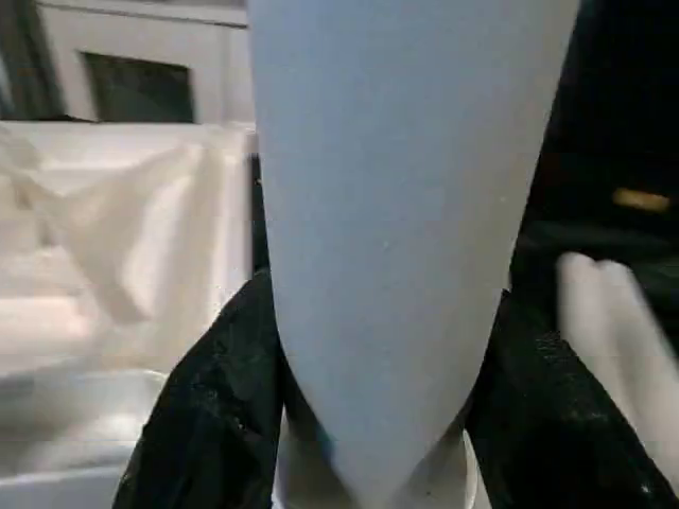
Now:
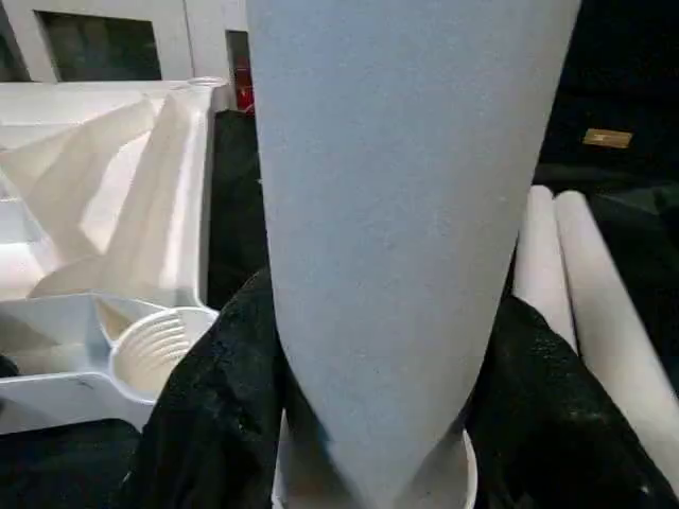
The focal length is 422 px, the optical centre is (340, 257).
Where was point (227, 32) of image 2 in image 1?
hidden
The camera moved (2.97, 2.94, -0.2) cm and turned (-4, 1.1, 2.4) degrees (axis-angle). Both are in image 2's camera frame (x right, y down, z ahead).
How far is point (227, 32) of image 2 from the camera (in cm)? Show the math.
In image 1: hidden, so can't triangulate
Depth ≈ 67.9 cm
